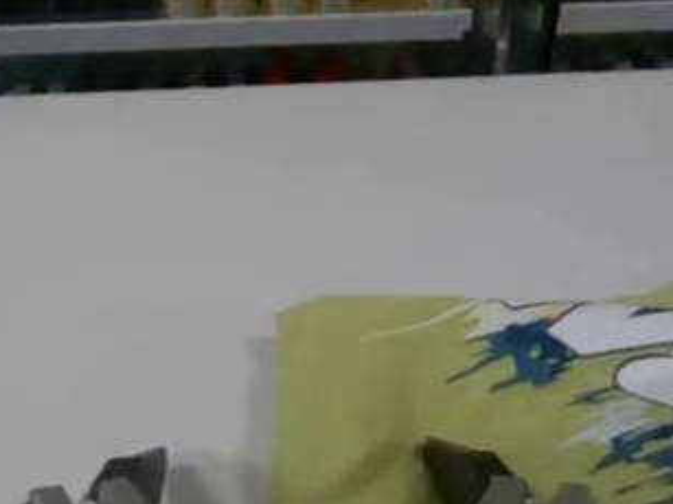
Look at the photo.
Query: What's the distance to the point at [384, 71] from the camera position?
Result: 50.3 in or so.
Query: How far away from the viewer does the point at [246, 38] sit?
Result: It's roughly 40.2 in from the lens.
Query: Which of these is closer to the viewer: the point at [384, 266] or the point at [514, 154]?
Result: The point at [384, 266], I think.
